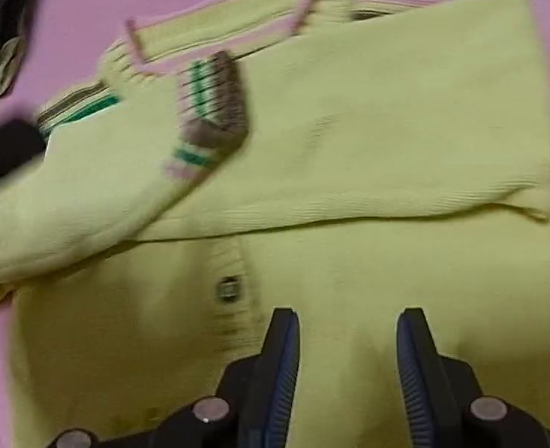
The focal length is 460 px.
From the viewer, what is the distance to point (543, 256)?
18.1cm

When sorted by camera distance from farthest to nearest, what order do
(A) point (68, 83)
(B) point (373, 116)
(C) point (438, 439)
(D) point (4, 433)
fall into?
1. (A) point (68, 83)
2. (D) point (4, 433)
3. (B) point (373, 116)
4. (C) point (438, 439)

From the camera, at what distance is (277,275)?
0.727ft

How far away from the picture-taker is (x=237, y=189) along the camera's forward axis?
0.776 ft

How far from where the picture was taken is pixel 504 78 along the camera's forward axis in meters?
0.203

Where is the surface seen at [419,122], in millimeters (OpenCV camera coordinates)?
(70, -49, 214)

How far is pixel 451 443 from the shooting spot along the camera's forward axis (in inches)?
2.66

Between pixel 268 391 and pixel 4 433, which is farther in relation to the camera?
pixel 4 433

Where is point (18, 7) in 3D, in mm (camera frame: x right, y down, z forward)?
(-250, -195, 355)

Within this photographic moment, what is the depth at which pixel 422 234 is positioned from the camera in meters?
0.204

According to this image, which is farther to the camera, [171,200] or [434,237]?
[171,200]

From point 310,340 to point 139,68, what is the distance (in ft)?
0.645

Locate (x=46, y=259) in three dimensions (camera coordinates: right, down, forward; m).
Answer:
(-0.136, 0.022, 0.251)

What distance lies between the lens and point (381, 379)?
19.0cm

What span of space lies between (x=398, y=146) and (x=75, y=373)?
211 millimetres

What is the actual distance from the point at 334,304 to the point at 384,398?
4.9cm

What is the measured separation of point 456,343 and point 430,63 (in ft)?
0.452

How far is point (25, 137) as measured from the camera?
148 mm

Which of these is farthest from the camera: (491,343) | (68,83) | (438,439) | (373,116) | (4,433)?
(68,83)

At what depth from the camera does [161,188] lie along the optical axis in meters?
0.241

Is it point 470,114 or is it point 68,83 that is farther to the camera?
point 68,83

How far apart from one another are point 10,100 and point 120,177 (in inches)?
7.20
